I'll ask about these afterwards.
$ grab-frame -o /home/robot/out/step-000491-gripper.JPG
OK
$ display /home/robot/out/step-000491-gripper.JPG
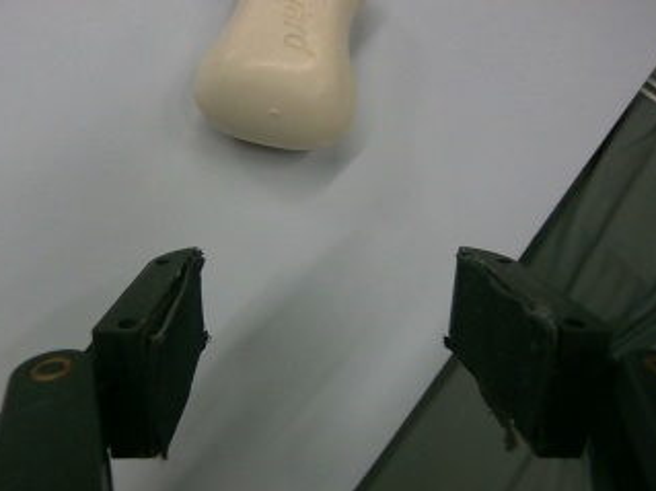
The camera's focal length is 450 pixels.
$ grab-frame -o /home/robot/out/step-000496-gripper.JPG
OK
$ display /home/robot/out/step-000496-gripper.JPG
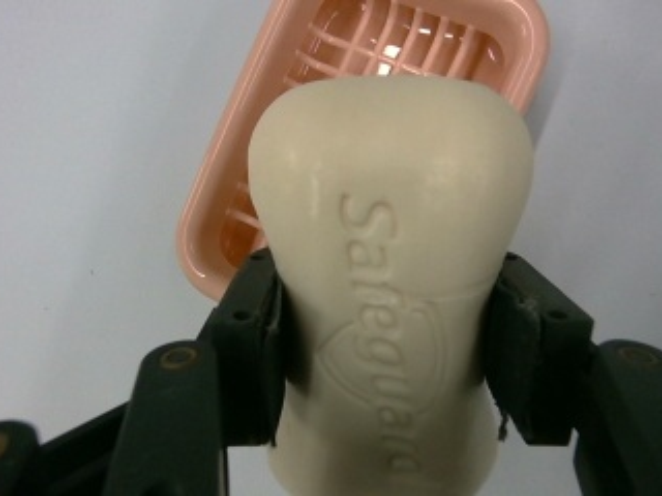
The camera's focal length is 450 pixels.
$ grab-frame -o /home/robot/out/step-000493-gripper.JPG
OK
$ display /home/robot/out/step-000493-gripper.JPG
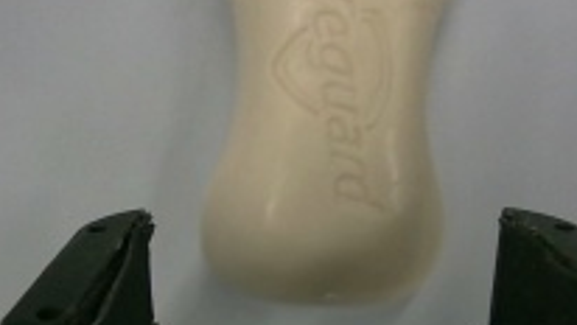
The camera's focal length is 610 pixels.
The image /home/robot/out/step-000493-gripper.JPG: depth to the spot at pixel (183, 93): 146mm
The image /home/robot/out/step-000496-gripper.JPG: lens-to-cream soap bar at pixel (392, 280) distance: 74mm
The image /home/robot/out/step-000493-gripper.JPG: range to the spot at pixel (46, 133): 143mm
